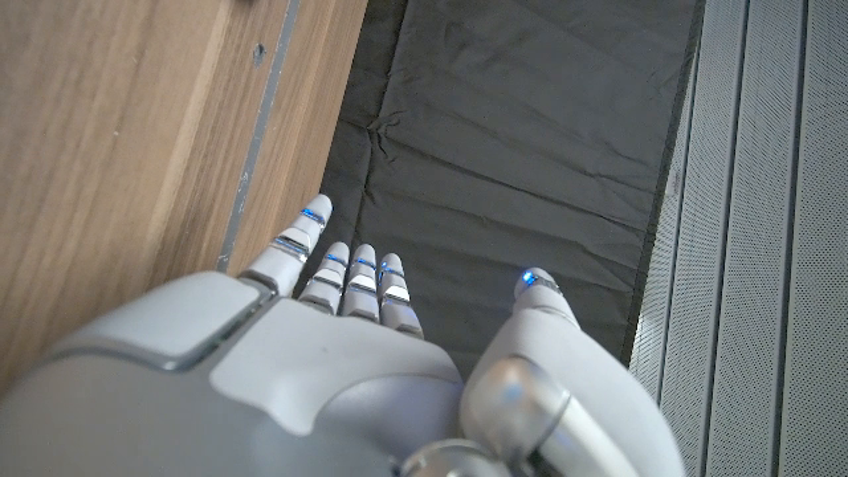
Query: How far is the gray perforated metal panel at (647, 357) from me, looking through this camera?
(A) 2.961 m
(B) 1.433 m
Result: B
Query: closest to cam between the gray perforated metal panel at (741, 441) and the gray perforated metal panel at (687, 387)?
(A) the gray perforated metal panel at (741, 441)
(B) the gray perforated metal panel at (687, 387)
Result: A
